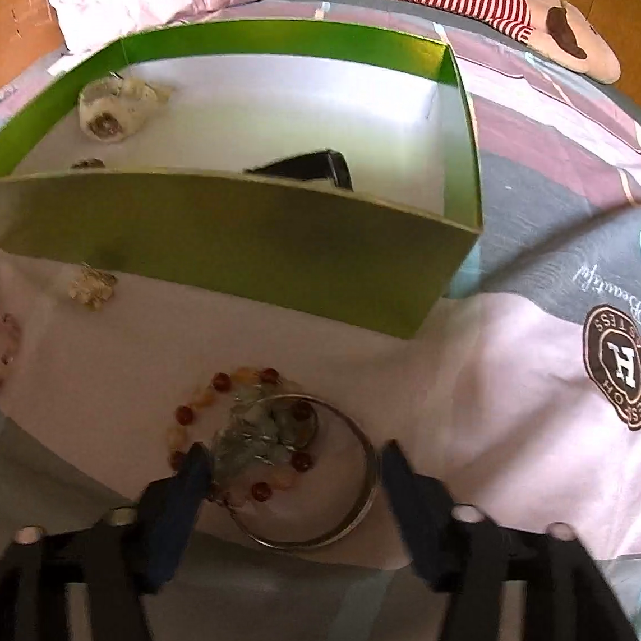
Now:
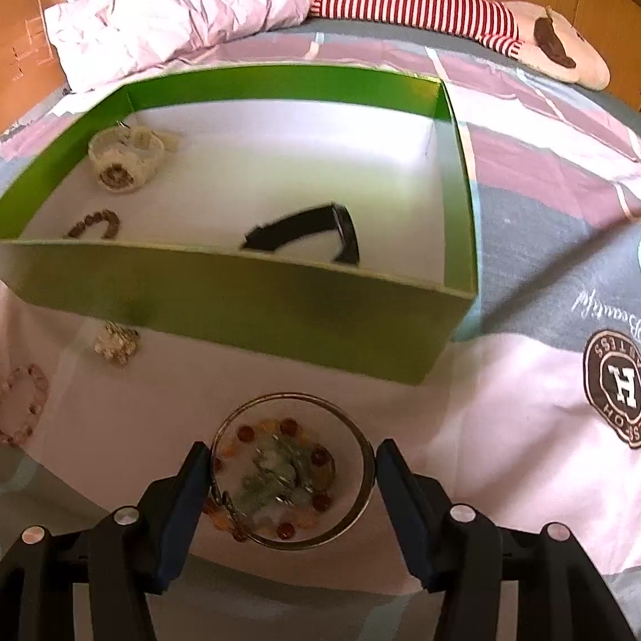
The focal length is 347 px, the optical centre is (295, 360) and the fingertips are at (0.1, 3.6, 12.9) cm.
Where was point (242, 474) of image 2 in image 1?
[217, 426]
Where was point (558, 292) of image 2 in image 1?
[560, 259]
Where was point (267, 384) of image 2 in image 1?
[248, 330]
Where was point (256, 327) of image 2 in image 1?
[238, 266]
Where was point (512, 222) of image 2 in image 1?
[513, 189]
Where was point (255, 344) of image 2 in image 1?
[238, 287]
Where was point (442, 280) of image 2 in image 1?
[442, 215]
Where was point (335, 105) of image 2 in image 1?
[336, 63]
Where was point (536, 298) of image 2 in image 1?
[537, 262]
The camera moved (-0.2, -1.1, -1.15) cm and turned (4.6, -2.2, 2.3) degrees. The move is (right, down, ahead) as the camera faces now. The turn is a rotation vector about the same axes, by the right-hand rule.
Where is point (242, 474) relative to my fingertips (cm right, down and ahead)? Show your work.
Same point in image 1: (217, 426)
Lens distortion: too large to triangulate
Estimated depth ≈ 14.4 cm
Right of the camera ≈ -2.3 cm
Down from the camera ≈ 4.9 cm
Offset = (right, down, depth) - fingertips = (-2.3, 4.9, 14.4) - (0.1, 3.6, 12.9) = (-2.4, 1.3, 1.5) cm
Would closing now pinch that exact spot? maybe
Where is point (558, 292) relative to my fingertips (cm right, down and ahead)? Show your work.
Same point in image 1: (560, 259)
Lens distortion: too large to triangulate
Estimated depth ≈ 15.3 cm
Right of the camera ≈ 15.0 cm
Down from the camera ≈ -3.9 cm
Offset = (right, down, depth) - fingertips = (15.0, -3.9, 15.3) - (0.1, 3.6, 12.9) = (14.9, -7.5, 2.4) cm
Would closing now pinch that exact spot? no
